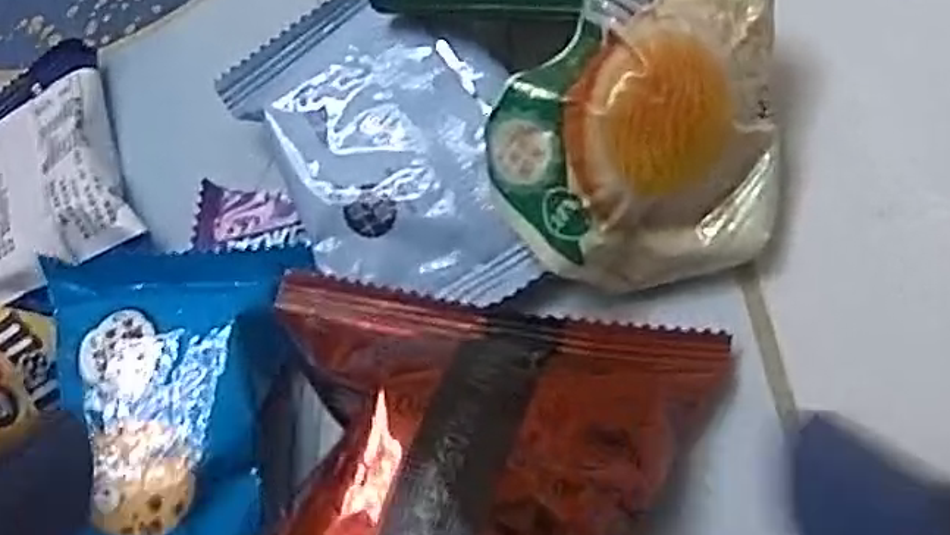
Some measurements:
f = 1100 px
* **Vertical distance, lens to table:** 20.4 cm
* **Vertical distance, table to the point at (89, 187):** 1.7 cm
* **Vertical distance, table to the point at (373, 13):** 1.9 cm
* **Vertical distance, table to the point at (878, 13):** 0.0 cm
